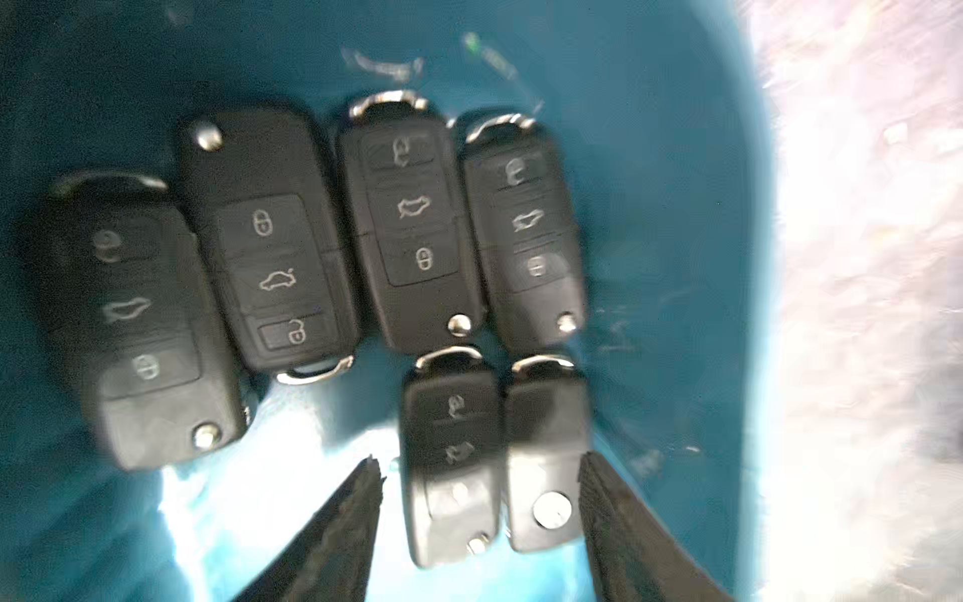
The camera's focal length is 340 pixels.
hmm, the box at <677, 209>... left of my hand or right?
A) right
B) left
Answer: A)
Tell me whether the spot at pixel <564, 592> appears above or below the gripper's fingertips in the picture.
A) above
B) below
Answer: B)
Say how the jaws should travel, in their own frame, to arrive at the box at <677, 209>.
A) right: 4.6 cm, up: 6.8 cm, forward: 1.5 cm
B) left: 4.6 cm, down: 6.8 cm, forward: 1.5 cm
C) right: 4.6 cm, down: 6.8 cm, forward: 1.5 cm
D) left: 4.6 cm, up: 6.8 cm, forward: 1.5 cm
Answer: A)
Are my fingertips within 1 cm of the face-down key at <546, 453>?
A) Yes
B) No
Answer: B)
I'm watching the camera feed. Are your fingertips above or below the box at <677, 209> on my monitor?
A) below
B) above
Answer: A)
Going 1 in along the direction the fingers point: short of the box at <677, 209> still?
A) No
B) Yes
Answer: A)
